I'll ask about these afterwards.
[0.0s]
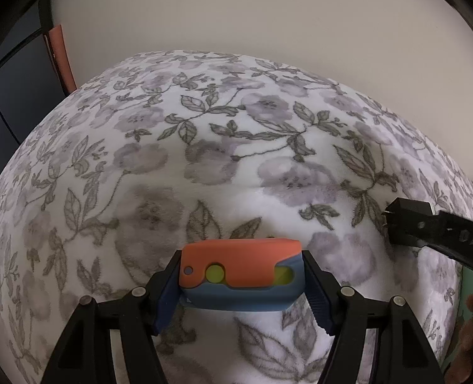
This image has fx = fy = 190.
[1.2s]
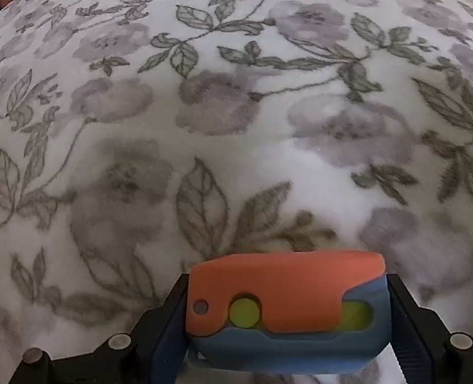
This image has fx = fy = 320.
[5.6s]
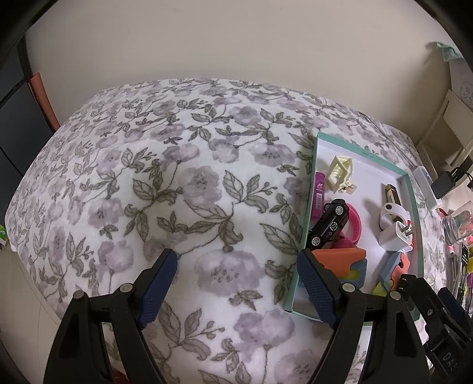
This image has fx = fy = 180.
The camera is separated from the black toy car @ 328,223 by 18.3 centimeters.
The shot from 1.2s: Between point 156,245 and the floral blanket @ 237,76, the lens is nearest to point 156,245.
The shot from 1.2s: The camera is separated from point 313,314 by 9.4 centimeters.
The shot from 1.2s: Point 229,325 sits 9.7 centimeters from the camera.
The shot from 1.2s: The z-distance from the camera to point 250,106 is 18.3 centimeters.
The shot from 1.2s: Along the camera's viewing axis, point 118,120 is 18.7 centimeters out.
